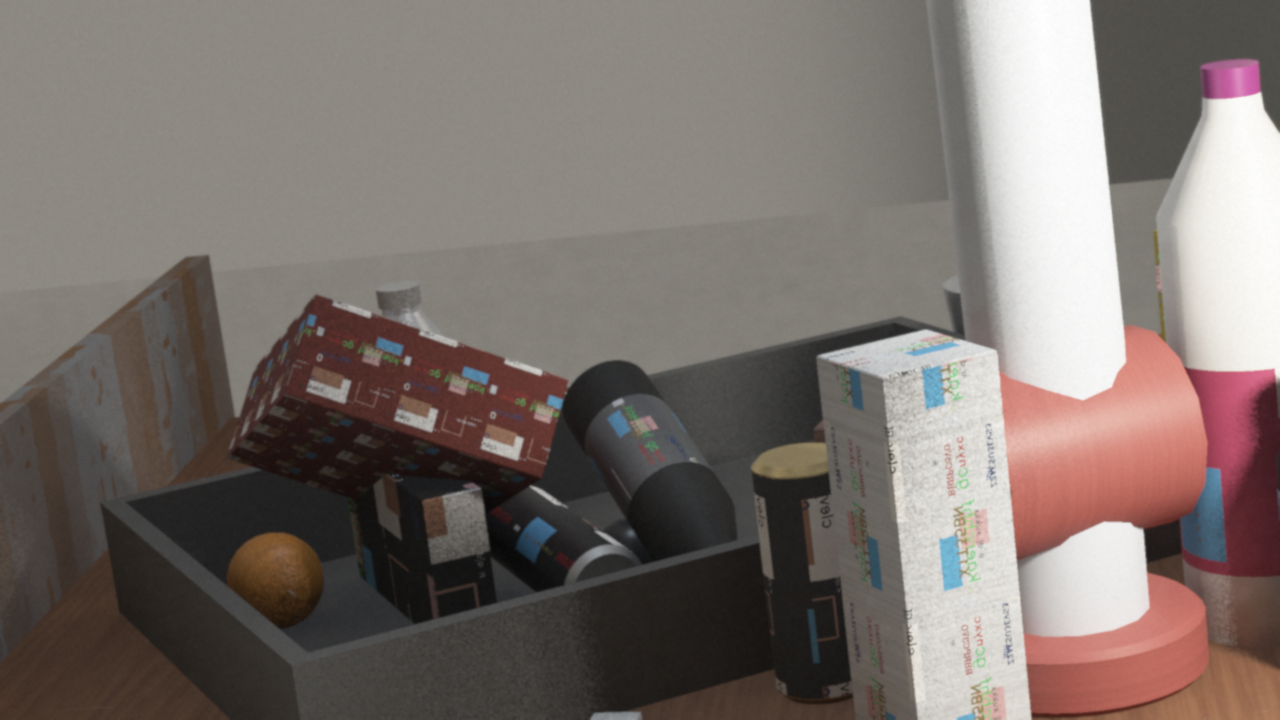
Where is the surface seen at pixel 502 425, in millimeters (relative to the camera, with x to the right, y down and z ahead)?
(-79, 38, 1593)

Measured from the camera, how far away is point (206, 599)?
61.74 inches

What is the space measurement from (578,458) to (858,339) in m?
0.23

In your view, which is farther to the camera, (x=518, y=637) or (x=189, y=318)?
(x=189, y=318)

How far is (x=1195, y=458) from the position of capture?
1.43 meters

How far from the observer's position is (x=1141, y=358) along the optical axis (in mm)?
1439

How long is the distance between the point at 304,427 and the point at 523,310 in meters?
3.95

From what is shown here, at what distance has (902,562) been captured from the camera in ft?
4.42

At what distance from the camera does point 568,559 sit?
5.304 ft

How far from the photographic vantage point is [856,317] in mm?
5156

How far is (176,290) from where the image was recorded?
2.16 m

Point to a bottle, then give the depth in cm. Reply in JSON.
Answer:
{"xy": [648, 461], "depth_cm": 165.5}

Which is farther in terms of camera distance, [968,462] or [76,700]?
[76,700]

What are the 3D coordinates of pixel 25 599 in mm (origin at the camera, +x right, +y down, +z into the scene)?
(-396, 154, 1780)

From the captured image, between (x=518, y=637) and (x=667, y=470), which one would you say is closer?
(x=518, y=637)

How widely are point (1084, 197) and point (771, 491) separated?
226 millimetres

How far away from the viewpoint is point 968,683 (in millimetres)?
1376

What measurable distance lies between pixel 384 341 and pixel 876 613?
0.36 m
